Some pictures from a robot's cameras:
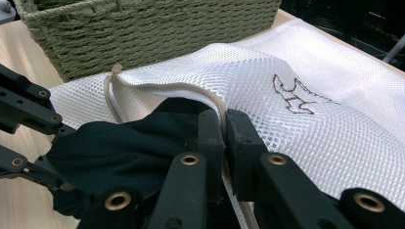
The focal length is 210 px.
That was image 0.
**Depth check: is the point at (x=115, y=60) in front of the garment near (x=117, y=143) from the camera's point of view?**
Nope

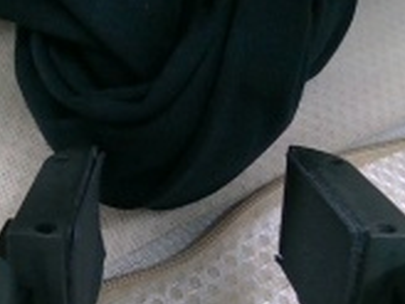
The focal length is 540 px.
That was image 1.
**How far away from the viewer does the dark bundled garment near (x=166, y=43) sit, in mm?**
99 mm

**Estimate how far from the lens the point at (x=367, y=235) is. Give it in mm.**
75 mm

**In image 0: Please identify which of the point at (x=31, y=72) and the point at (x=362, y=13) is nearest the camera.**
The point at (x=31, y=72)

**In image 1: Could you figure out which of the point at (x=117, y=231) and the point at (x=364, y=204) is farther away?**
The point at (x=117, y=231)

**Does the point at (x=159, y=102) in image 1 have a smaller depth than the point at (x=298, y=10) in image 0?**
Yep

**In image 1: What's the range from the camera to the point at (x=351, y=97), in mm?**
160 mm

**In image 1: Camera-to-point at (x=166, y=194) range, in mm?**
107 mm

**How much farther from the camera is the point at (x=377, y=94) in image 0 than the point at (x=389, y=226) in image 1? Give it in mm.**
236 mm

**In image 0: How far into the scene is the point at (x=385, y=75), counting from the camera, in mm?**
345 mm

